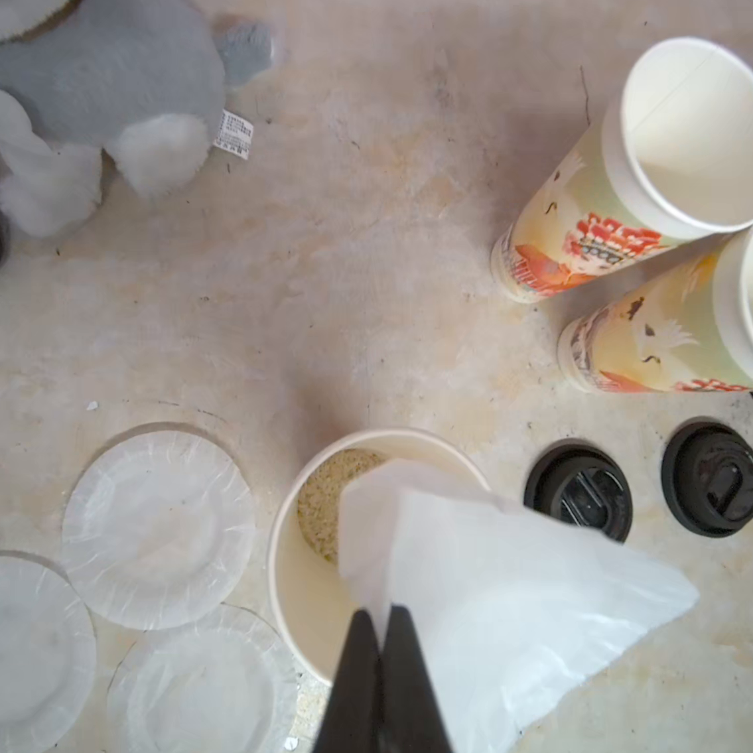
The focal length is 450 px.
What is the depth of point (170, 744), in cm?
28.8
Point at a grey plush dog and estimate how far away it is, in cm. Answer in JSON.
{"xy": [72, 72], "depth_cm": 22.2}
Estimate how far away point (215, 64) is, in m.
0.289
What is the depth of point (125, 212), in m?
0.317
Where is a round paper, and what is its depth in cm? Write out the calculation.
Location: (160, 511)
Edges: (62, 530), (254, 530)
Apparent size = 254 - 62 = 192 px
Actual size ~ 12.1 cm
Distance = focal length * actual size / apparent size = 450 * 12.1 / 192 = 28.4 cm
